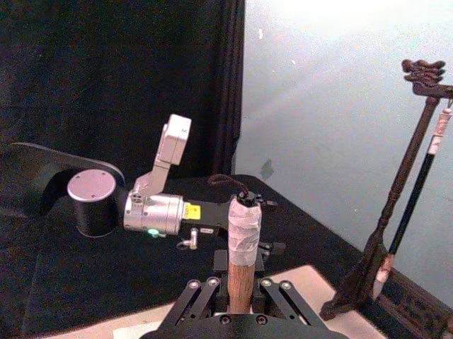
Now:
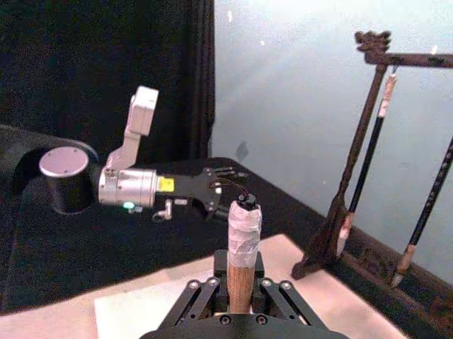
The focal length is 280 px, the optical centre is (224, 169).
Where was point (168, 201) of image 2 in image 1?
[194, 230]
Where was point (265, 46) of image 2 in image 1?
[297, 65]
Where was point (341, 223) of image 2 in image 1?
[379, 264]
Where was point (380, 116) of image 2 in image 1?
[430, 152]
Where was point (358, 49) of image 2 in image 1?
[405, 78]
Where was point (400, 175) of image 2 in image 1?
[445, 211]
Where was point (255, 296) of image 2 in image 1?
on the gripper
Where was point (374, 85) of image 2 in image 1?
[424, 119]
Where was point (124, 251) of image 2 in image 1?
[146, 275]
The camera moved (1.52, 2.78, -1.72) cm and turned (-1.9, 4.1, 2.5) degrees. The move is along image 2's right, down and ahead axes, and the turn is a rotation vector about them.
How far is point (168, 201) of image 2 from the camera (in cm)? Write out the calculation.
Same point in image 1: (194, 230)
Lens distortion: small
With the camera's turn undone = (194, 230) rotated by (1.9, -4.1, -2.5) degrees = (176, 223)
Disparity in y = 223 − 201 = 22 px
Pixels from centre = 223 − 169 = 54 px
Depth = (focal length × move down − pixels from centre × move ahead) ÷ disparity = (280 × 2.78 − 54 × (-1.72)) ÷ 22 = (778.4 − (-92.88)) ÷ 22 = 871.28 ÷ 22 = 39.6 cm
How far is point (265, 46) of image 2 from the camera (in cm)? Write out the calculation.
Same point in image 1: (297, 65)
Lens distortion: small
With the camera's turn undone = (297, 65) rotated by (1.9, -4.1, -2.5) degrees = (272, 53)
Disparity in x = 272 − 265 = 7 px, too small to triangulate
Depth by eye ≈ 75.6 cm
